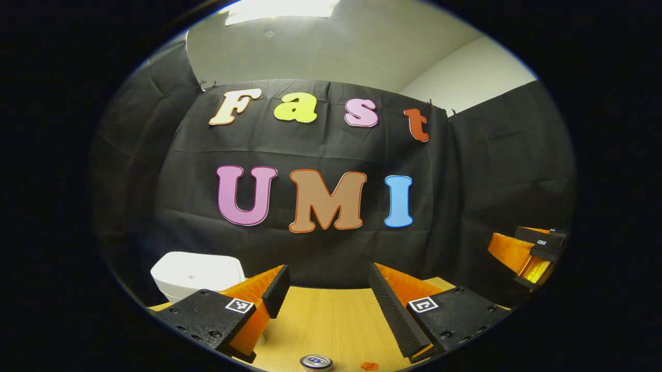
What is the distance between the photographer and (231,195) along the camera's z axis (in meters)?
0.635

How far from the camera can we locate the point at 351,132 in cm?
74.7

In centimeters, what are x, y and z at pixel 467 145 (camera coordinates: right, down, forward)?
(71.9, -25.5, 61.0)

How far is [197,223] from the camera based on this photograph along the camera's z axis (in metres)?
0.583

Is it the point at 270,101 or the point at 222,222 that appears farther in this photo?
the point at 270,101

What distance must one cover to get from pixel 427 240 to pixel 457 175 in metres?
0.387

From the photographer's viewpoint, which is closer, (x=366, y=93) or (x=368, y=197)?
(x=368, y=197)

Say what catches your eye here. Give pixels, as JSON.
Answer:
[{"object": "pale wooden table", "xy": [331, 320]}, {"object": "small orange scrap", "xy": [369, 365]}, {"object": "can", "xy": [316, 362]}, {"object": "white bin", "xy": [196, 274]}]

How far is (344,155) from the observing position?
2.342 ft

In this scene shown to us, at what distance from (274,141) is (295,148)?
4.30 inches

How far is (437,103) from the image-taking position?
90.9cm

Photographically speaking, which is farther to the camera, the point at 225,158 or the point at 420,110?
the point at 420,110

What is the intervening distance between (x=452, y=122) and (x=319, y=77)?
1.667 m

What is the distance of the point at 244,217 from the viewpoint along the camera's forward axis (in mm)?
632

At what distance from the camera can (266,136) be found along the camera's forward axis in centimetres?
69.6

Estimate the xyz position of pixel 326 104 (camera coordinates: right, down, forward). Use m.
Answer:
(-0.026, -0.504, 0.762)

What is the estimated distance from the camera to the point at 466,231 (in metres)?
0.537

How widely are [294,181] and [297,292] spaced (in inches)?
21.31
